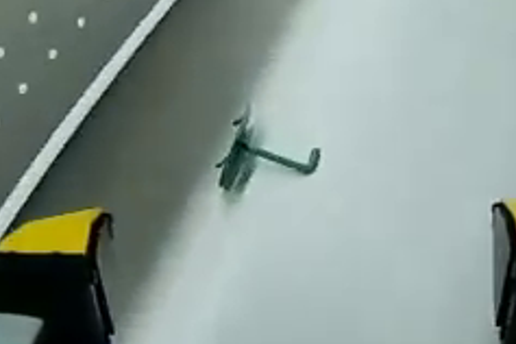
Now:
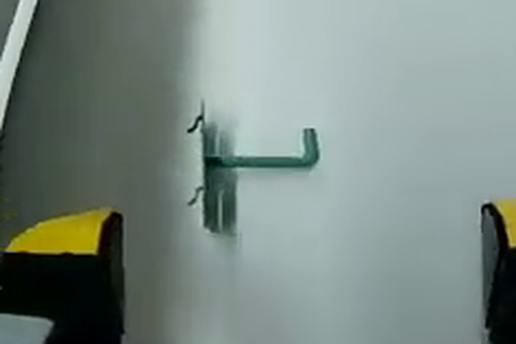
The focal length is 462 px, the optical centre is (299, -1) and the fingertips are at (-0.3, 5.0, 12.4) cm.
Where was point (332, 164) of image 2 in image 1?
[328, 173]
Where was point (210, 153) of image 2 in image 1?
[242, 140]
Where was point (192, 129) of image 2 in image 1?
[236, 122]
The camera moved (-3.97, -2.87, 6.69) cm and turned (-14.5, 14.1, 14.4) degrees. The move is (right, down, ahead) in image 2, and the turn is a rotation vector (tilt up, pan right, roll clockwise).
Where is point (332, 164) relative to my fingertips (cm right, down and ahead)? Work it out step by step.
In image 1: (328, 173)
Lens distortion: small
Without the rotation = (328, 173) rotated by (14.5, -14.1, -14.4) degrees = (242, 52)
Parallax in y = 52 - 164 = -112 px
Pixels from centre = 52 - (-1) = 53 px
Depth = (focal length * move down - pixels from centre * move ahead) / parallax = (462 * (-2.87) - 53 * 6.69) / (-112) = (-1325.94 - 354.57) / (-112) = -1680.51 / (-112) = 15.0 cm
Right of the camera: about 1.1 cm
Down from the camera: about 5.6 cm
Offset = (right, down, depth) - fingertips = (1.1, 5.6, 15.0) - (-0.3, 5.0, 12.4) = (1.4, 0.6, 2.6) cm
Is that point where the fingertips would close? no
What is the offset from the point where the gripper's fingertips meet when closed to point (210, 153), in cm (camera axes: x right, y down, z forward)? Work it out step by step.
In image 1: (242, 140)
Lens distortion: small
Without the rotation = (242, 140) rotated by (14.5, -14.1, -14.4) degrees = (150, 48)
Parallax in y = 48 - 153 = -105 px
Pixels from centre = 48 - (-1) = 49 px
Depth = (focal length * move down - pixels from centre * move ahead) / parallax = (462 * (-2.87) - 49 * 6.69) / (-105) = (-1325.94 - 327.81) / (-105) = -1653.75 / (-105) = 15.8 cm
Right of the camera: about -3.2 cm
Down from the camera: about 5.6 cm
Offset = (right, down, depth) - fingertips = (-3.2, 5.6, 15.8) - (-0.3, 5.0, 12.4) = (-2.9, 0.6, 3.4) cm
Is that point where the fingertips would close? no
